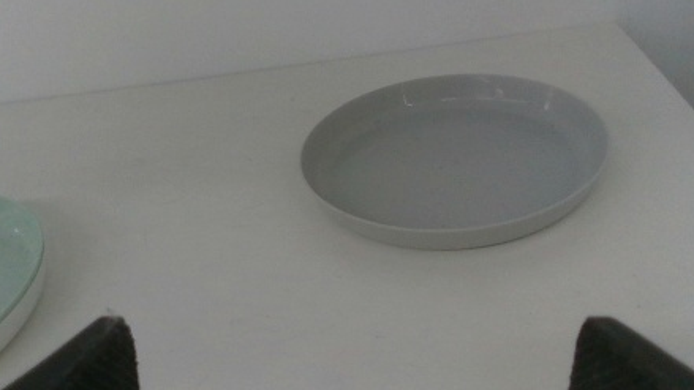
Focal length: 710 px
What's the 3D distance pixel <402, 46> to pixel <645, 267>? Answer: 31.8 cm
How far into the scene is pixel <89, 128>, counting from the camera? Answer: 55.7 cm
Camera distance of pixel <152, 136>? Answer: 53.7 cm
